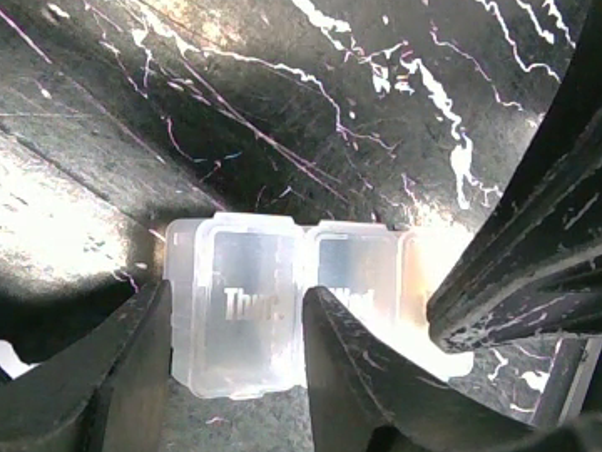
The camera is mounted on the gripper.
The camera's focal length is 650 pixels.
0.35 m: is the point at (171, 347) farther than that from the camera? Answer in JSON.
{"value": false}
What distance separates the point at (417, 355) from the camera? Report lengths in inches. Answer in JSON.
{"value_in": 6.8}
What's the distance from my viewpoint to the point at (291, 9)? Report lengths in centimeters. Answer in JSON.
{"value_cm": 17.6}
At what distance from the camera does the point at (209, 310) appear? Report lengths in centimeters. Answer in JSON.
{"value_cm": 13.8}
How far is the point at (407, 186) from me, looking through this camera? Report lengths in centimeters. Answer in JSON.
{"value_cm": 20.1}
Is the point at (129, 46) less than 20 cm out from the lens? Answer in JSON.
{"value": true}
